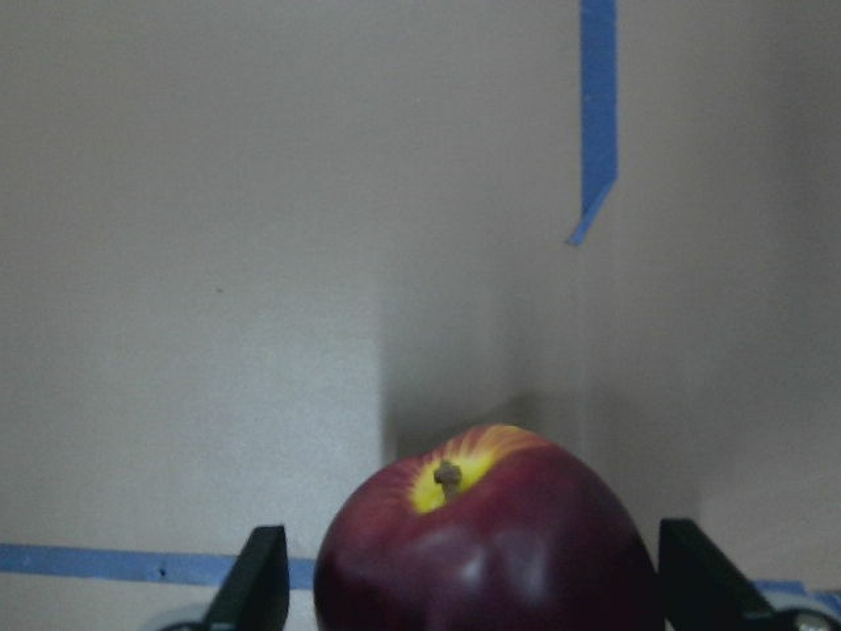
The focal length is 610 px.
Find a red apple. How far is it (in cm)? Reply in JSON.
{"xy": [492, 531], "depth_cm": 12.9}
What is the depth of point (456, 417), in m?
0.181
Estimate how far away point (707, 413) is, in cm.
17.1
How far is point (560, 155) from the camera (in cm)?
17.4
